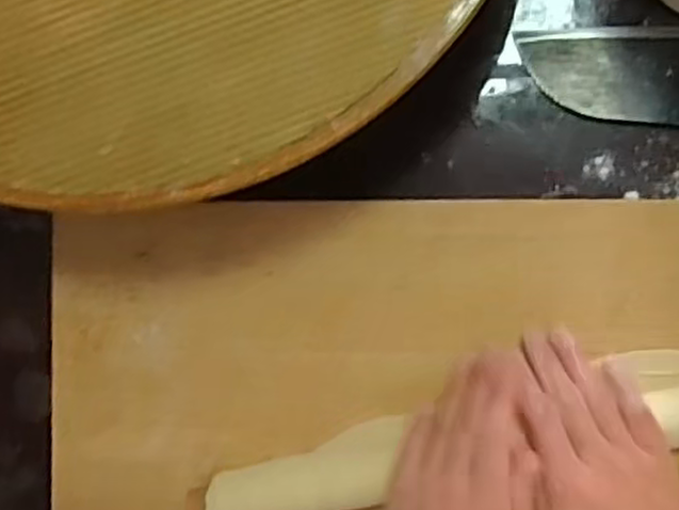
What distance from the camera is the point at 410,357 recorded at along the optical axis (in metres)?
0.486

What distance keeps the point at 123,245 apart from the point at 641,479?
1.123ft

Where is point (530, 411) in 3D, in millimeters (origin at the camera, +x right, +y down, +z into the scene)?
(108, 88, 420)

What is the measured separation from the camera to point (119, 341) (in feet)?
1.654

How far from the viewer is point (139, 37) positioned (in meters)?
0.399

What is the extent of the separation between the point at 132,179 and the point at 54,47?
78 mm

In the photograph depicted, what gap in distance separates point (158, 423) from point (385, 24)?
287 mm

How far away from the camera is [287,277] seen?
0.489 m

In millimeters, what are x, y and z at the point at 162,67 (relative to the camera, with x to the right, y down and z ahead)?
(-87, -94, 397)

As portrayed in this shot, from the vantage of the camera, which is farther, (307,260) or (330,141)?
(307,260)

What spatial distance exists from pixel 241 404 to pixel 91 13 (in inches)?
9.67

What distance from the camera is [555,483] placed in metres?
0.401

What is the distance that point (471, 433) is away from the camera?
0.425 metres

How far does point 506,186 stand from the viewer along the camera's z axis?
0.493 meters

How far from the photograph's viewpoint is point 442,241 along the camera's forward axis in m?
0.482

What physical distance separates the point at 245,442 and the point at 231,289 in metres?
0.099

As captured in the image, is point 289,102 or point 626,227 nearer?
point 289,102

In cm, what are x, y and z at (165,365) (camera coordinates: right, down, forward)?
(-10.8, 7.1, 50.1)

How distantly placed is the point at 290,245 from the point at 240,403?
10.7 cm

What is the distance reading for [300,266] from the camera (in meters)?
0.488

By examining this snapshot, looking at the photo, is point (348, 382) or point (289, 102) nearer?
point (289, 102)
